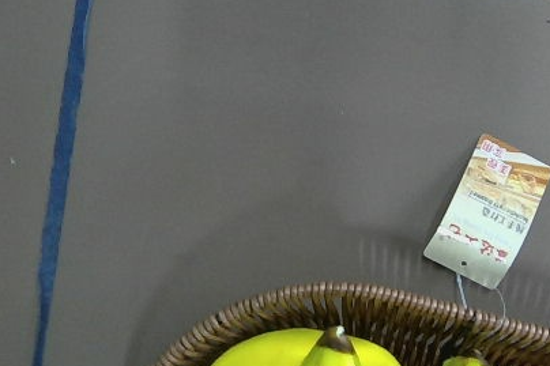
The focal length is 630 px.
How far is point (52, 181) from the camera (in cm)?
33.4
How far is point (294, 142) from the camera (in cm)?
33.3
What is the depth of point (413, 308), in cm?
28.8
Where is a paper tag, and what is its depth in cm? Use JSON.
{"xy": [481, 231], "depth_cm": 32.3}
